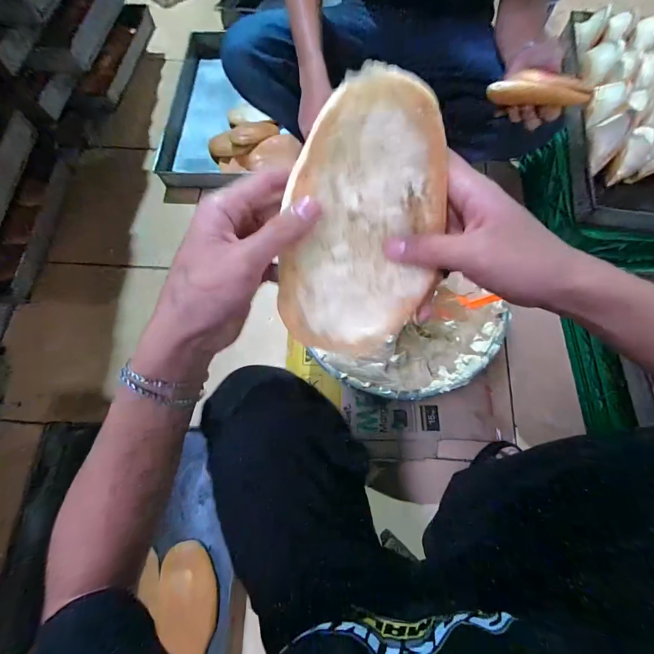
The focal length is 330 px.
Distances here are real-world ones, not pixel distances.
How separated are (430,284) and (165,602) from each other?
29.59 inches

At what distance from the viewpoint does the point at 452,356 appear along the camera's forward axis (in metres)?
0.60

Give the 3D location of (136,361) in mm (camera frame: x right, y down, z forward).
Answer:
(-123, 22, 210)

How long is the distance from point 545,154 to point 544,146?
0.02 meters

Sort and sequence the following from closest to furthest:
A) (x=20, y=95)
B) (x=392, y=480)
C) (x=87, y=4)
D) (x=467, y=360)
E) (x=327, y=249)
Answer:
(x=327, y=249) < (x=467, y=360) < (x=392, y=480) < (x=20, y=95) < (x=87, y=4)

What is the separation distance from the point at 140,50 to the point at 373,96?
4.467ft

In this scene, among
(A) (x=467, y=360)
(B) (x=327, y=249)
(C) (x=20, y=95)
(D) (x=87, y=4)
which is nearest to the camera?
(B) (x=327, y=249)

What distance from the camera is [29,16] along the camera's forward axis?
2.572 feet

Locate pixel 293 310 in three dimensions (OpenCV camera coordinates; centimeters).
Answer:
(-2.4, -1.2, 23.2)

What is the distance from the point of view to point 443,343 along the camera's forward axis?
0.60m

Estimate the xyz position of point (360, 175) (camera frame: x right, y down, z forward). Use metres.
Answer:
(0.023, -0.102, 0.220)

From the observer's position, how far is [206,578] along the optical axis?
25.14 inches

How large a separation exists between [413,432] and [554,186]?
2.204ft

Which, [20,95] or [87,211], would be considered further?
[87,211]

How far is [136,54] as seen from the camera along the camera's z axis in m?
1.08

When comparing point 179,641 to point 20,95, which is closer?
point 179,641

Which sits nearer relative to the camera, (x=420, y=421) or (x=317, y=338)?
(x=317, y=338)

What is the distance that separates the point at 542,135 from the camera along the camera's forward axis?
851 mm

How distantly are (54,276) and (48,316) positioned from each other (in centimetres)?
11.6

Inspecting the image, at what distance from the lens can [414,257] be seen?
22.8 cm

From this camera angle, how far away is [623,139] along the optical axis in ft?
2.16

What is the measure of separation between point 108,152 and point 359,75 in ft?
4.01

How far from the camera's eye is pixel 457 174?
217 millimetres
